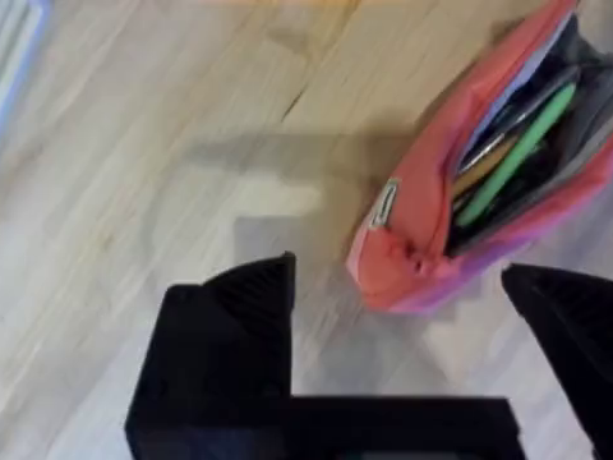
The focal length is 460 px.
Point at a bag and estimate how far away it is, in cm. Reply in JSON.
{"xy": [446, 222], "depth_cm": 25.9}
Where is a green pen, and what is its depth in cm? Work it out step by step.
Location: (551, 114)
Opposite edges: (460, 226), (575, 83)
Span in the image = sqrt((575 - 460)^2 + (226 - 83)^2) = 184 px
Physical span ≈ 11.9 cm
Depth = focal length * physical span / span in the image = 460 * 11.9 / 184 = 29.8 cm
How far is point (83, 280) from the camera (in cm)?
36.1
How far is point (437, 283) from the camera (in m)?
0.262
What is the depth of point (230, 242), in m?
0.357
